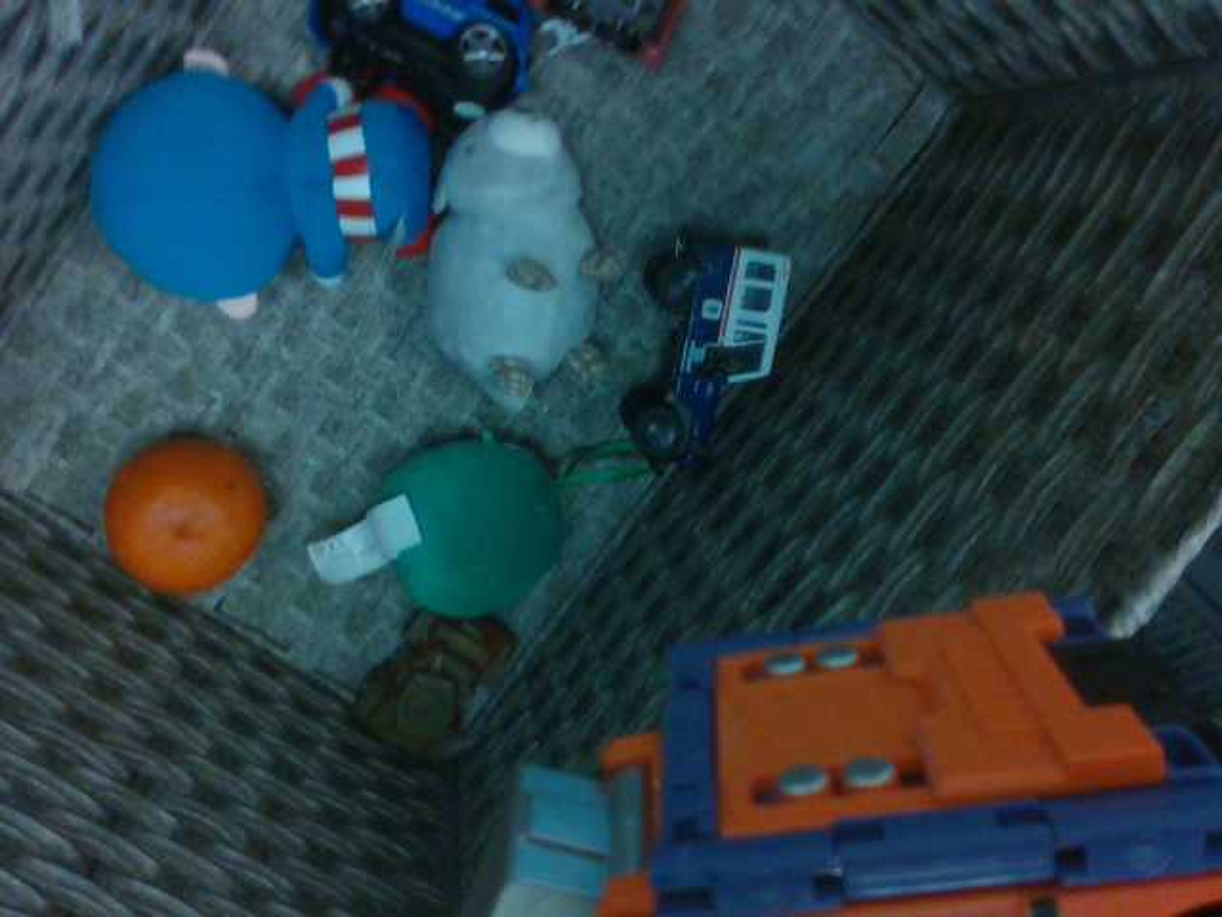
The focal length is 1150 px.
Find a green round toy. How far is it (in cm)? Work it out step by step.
Position in the image: (482, 495)
Edges: (423, 540), (562, 505)
Size in the image = √((562 − 423)² + (540 − 505)²) = 143 px
Actual size ≈ 6.4 cm
Distance from the camera = focal length × actual size / size in the image = 1150 × 6.4 / 143 = 51.5 cm
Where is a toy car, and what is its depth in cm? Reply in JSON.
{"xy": [659, 421], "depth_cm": 49.3}
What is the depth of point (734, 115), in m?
0.482
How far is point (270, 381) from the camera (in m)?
0.483
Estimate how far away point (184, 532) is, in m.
0.455
